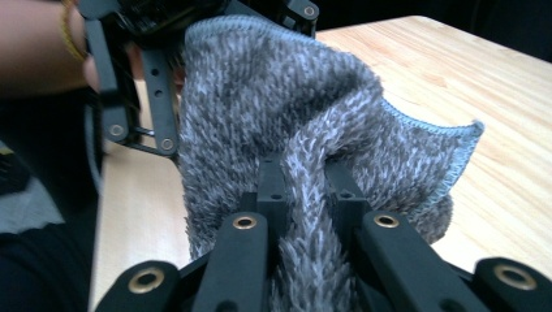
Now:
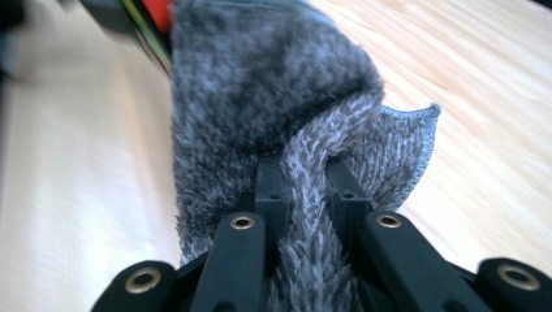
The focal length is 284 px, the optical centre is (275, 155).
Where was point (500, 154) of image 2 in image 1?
out of view
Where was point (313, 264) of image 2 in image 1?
moved
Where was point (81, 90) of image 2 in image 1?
[160, 162]
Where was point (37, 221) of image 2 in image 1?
hidden
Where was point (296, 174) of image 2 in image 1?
moved
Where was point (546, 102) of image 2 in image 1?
out of view
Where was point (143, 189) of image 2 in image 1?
hidden
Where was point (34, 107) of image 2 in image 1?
[123, 177]
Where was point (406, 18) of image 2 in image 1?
[449, 93]
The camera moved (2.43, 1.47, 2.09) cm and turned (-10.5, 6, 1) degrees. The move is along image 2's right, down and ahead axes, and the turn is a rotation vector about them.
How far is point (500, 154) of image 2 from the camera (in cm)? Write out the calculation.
In image 1: out of view, so can't triangulate
Estimated depth ≈ 21.6 cm
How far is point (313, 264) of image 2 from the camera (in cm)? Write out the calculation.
In image 1: it moved, so can't triangulate
Estimated depth ≈ 6.8 cm
